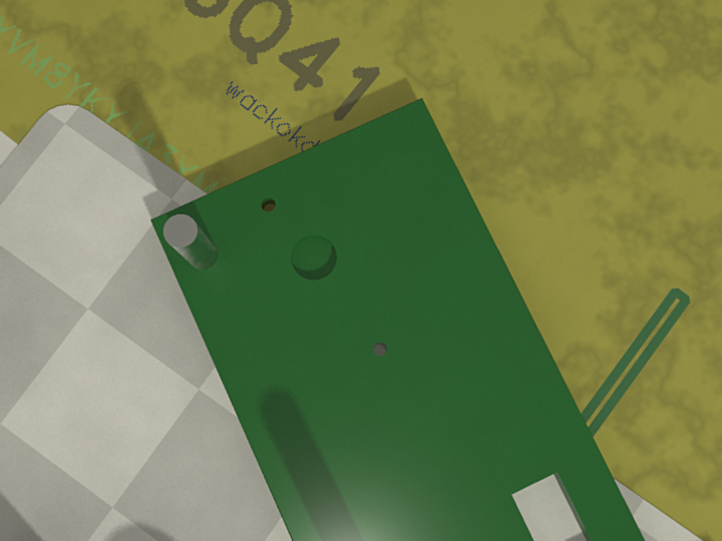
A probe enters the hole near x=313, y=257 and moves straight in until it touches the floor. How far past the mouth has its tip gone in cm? 0.4 centimeters
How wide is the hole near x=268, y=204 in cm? 0.6 centimeters
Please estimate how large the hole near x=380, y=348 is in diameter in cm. 0.5 centimeters
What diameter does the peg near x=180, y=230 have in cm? 1.1 centimeters
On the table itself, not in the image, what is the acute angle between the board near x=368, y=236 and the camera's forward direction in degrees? 27 deg
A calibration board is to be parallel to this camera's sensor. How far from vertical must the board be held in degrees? 81 deg
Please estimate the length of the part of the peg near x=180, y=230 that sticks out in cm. 4.5 centimeters
